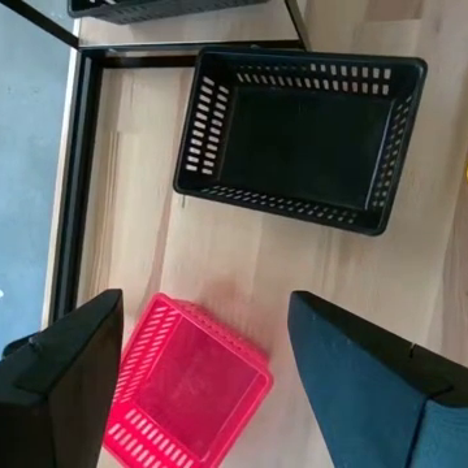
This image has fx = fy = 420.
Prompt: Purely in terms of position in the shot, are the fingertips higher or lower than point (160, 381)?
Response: higher

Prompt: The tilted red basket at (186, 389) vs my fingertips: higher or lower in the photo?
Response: lower

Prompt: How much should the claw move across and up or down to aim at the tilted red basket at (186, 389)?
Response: left 0.001 meters / down 0.216 meters

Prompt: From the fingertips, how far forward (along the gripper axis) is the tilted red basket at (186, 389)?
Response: about 0.230 meters

